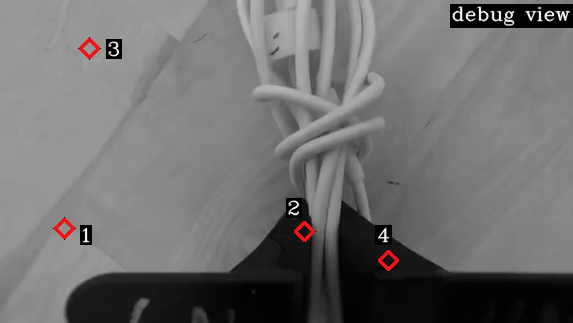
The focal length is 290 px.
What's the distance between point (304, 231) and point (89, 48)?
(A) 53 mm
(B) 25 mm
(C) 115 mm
C

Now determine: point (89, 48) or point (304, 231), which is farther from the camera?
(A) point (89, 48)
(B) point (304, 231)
A

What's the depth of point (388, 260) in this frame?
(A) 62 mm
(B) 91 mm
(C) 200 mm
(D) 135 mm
A

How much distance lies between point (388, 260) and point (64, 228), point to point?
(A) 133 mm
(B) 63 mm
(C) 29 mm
A

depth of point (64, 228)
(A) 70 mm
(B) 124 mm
B

